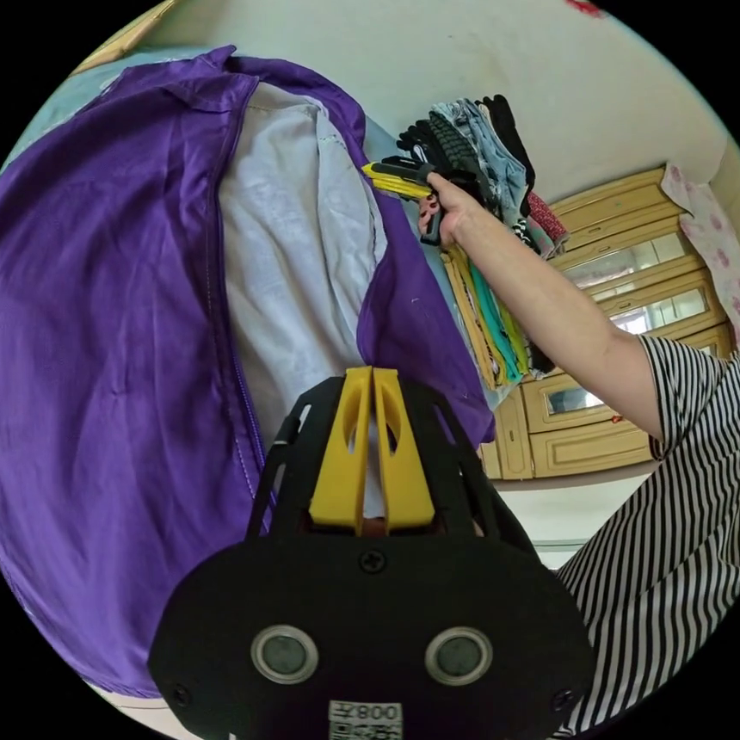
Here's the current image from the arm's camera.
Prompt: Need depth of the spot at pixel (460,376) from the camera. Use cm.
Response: 43.1

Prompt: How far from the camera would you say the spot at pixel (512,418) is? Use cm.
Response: 183.9

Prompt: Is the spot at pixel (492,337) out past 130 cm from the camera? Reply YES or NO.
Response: NO

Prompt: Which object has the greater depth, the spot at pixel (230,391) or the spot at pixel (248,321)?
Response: spot at pixel (248,321)

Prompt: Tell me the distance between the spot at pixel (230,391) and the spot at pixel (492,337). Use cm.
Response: 58.8

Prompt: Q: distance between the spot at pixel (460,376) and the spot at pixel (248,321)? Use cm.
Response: 36.7

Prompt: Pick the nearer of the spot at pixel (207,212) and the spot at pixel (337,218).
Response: spot at pixel (207,212)

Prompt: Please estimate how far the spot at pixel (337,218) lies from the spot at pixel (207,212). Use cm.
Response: 18.7

